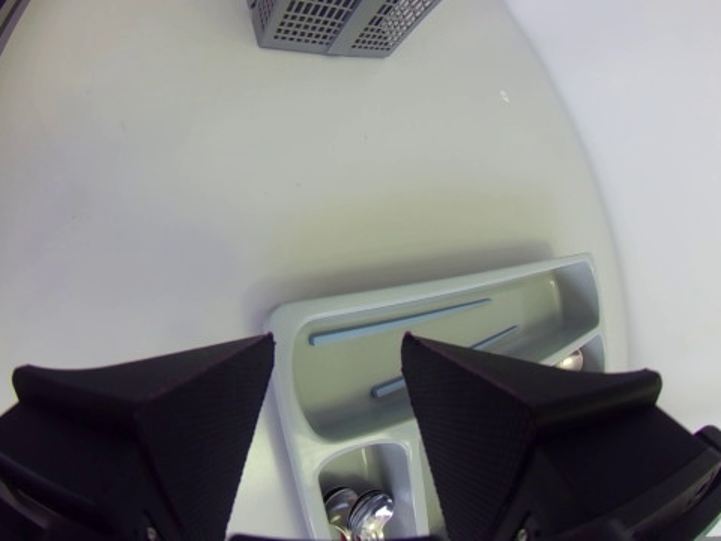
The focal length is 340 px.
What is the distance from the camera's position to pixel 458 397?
0.072m

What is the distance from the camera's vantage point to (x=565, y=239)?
417 millimetres

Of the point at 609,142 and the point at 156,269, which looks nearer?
the point at 156,269

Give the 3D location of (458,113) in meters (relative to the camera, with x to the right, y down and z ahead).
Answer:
(0.115, -0.178, 0.350)

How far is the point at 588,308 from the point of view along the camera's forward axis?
32.8cm

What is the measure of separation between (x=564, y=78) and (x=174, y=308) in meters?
0.798

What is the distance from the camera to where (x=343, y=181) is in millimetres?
254

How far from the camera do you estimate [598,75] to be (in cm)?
48.5

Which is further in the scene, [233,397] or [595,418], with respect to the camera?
[233,397]

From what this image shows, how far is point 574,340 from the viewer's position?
11.30 inches

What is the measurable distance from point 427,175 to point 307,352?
0.623 ft

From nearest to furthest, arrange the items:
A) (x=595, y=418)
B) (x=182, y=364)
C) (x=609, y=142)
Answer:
(x=595, y=418) < (x=182, y=364) < (x=609, y=142)

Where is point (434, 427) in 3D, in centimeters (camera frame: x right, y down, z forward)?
(2.0, 4.2, 8.4)

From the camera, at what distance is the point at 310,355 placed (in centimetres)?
21.4

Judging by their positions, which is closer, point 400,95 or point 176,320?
point 176,320

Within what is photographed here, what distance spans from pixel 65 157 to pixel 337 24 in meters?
0.243

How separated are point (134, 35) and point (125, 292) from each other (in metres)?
0.215

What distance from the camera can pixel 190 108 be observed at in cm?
20.4

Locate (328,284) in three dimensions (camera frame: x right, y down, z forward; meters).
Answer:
(-0.022, 0.010, 0.232)

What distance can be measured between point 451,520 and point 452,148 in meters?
0.330

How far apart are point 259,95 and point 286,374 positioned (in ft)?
0.672

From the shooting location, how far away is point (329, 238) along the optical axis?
0.786 feet

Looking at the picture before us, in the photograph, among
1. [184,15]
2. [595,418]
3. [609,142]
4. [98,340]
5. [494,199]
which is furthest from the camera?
[609,142]
